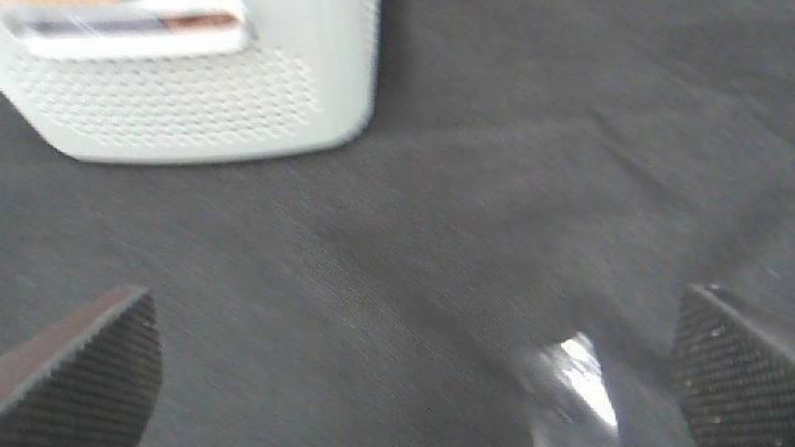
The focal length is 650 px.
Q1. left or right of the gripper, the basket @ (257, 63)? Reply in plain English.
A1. My answer: left.

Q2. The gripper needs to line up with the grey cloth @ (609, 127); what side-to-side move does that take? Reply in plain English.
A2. From here, 142 millimeters right.

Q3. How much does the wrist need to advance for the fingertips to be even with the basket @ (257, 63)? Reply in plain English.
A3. The basket @ (257, 63): 266 millimeters.

